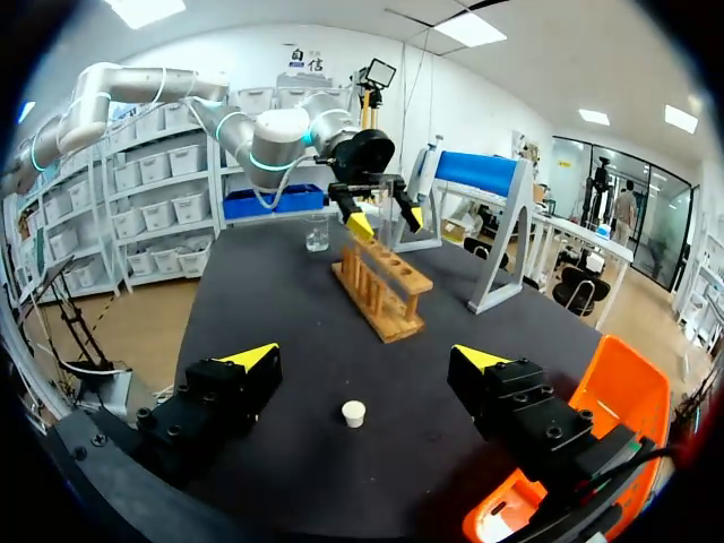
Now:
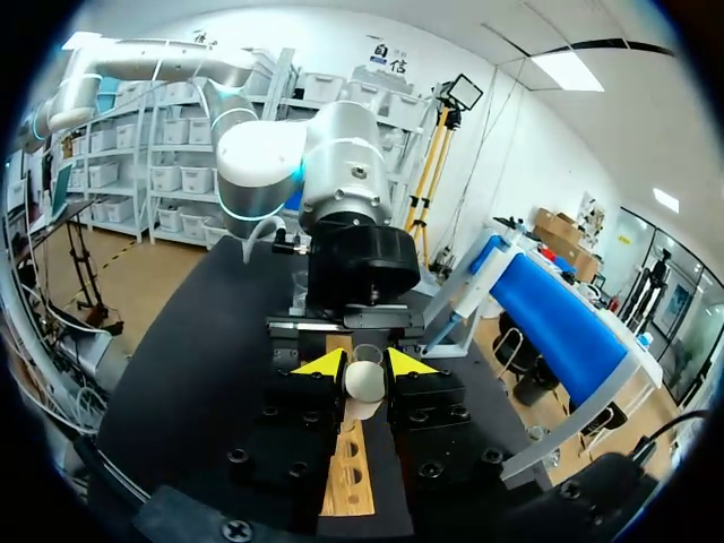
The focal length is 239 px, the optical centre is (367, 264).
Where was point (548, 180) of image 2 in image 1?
[474, 129]
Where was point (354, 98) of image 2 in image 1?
[285, 103]
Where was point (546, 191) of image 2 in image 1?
[476, 139]
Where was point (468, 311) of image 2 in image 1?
[426, 191]
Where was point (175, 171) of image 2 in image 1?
[136, 213]
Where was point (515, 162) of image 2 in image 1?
[439, 122]
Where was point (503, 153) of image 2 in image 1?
[427, 116]
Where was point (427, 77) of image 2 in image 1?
[343, 68]
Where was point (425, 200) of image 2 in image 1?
hidden
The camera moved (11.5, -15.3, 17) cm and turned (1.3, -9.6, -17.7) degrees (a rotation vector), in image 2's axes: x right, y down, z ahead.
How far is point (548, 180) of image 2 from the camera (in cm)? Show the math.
Match in image 1: (474, 129)
Lens distortion: too large to triangulate
Depth by eye ≈ 246.8 cm
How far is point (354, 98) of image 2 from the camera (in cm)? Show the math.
Match in image 1: (285, 103)
Lens distortion: too large to triangulate
Depth by eye ≈ 144.9 cm
